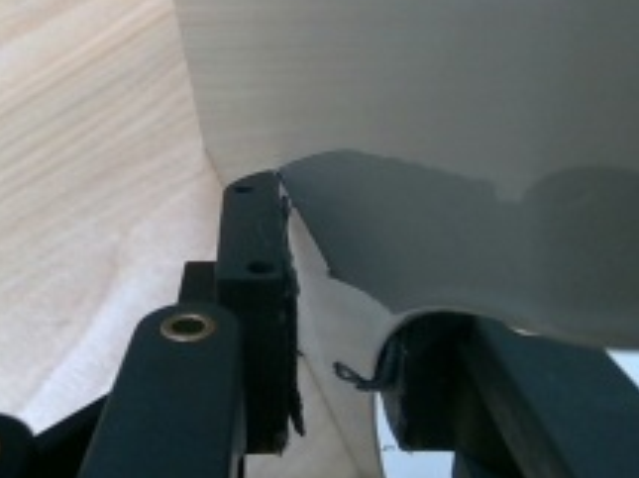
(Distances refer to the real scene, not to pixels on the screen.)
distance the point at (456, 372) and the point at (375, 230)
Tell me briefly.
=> About 2.2 centimetres.
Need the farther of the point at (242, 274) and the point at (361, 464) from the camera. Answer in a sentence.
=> The point at (361, 464) is further.
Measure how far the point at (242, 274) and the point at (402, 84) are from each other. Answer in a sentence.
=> I get 3.1 centimetres.
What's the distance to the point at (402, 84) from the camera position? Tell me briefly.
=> Roughly 7.6 centimetres from the viewpoint.
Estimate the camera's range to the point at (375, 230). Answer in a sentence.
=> The camera is 9.2 centimetres from the point at (375, 230).
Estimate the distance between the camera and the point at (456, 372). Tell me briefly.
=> Approximately 8.6 centimetres.
